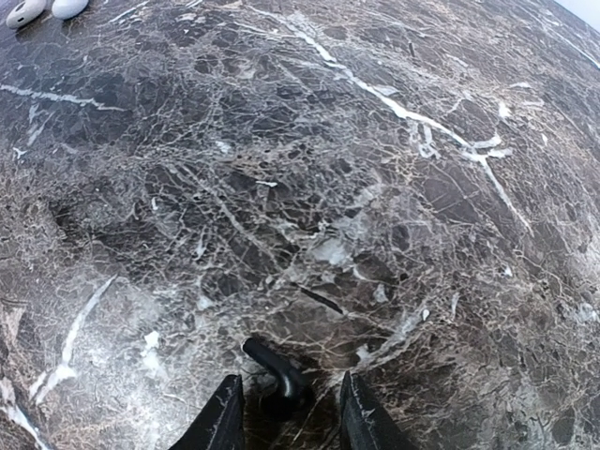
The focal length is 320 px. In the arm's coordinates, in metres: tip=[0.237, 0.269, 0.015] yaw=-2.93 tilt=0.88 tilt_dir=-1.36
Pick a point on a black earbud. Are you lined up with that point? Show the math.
Black earbud: pixel (292, 396)
Where the gripper would land if lowered straight down: (292, 388)
Offset right in the image ≈ 0.000 m
Offset up in the image ≈ -0.003 m
Image right, in the arm's axes = (cos(yaw), sin(yaw)) = (cos(-2.93), sin(-2.93)) = (-0.978, -0.210)
Image up, in the arm's axes = (-sin(yaw), cos(yaw)) = (0.210, -0.978)
Move = offset right · image right + offset up · image up = 0.000 · (-0.978, -0.210) + (-0.003) · (0.210, -0.978) = (-0.001, 0.003) m
Goal = tip + move = (0.237, 0.269) + (-0.001, 0.003) = (0.236, 0.272) m
Distance to move = √((-0.001)² + 0.003²) = 0.003 m
Lined up (within 0.02 m)? 0.003 < 0.02, so yes
